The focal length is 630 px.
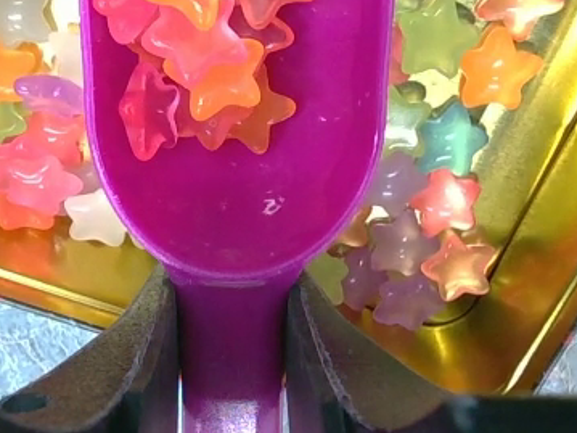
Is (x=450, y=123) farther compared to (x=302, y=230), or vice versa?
(x=450, y=123)

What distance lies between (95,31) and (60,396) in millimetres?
68

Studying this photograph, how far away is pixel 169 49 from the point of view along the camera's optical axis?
114 mm

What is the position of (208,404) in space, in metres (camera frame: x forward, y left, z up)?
(0.131, 0.017, -0.039)

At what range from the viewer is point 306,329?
0.106m

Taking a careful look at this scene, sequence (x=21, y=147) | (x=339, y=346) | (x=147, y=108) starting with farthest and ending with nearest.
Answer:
1. (x=21, y=147)
2. (x=147, y=108)
3. (x=339, y=346)

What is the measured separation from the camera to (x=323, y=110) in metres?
0.121

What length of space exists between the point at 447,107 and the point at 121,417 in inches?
5.42

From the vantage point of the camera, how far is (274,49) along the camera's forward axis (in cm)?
11.7

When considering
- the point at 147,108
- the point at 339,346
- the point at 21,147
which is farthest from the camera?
the point at 21,147

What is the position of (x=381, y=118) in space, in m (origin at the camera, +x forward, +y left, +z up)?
(0.121, -0.018, 0.019)

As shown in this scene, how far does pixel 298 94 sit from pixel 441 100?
0.071 metres

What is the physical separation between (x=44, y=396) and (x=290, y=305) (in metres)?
0.055

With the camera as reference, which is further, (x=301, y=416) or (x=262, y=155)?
(x=262, y=155)

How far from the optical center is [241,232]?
12.0 centimetres

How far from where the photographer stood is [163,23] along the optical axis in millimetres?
113

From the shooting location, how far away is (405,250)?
0.649 ft

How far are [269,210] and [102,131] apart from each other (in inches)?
1.40

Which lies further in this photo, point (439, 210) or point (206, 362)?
point (439, 210)

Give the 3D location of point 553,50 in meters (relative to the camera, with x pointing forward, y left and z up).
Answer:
(0.194, -0.080, 0.050)

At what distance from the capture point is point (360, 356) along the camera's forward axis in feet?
0.310

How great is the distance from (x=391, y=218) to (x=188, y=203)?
8.7cm

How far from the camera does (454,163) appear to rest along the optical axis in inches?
7.26
